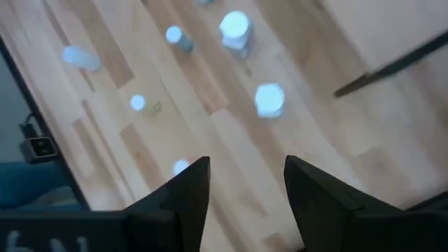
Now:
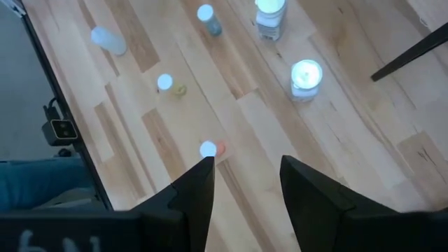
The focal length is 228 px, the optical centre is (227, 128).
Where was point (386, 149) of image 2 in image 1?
[347, 161]
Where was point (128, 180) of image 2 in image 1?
[109, 194]
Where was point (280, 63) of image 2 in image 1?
[249, 80]
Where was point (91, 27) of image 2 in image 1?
[64, 45]
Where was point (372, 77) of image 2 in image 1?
[335, 93]
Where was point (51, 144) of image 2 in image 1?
[29, 162]
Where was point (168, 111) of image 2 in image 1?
[144, 127]
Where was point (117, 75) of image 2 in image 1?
[93, 91]
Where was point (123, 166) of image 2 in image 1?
[104, 181]
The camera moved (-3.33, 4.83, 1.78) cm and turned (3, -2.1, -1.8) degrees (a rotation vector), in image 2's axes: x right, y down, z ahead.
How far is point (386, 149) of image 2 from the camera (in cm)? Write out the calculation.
Match in image 1: (347, 161)
Lens distortion: small
Corrected for the turn = (347, 161) rotated by (-3, 2.1, 1.8) degrees = (358, 178)
Parallax in y = 178 - 149 = 29 px
Pixels from centre = 178 - 128 = 50 px
Depth = (focal length * move down - pixels from centre * move ahead) / parallax = (228 * 4.83 - 50 * 1.78) / 29 = (1101.24 - 89) / 29 = 1012.24 / 29 = 34.9 cm
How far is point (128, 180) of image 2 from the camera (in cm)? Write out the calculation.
Match in image 1: (109, 194)
Lens distortion: small
Corrected for the turn = (109, 194) rotated by (-3, 2.1, 1.8) degrees = (115, 202)
Parallax in y = 202 - 180 = 22 px
Pixels from centre = 202 - 128 = 74 px
Depth = (focal length * move down - pixels from centre * move ahead) / parallax = (228 * 4.83 - 74 * 1.78) / 22 = (1101.24 - 131.72) / 22 = 969.52 / 22 = 44.1 cm
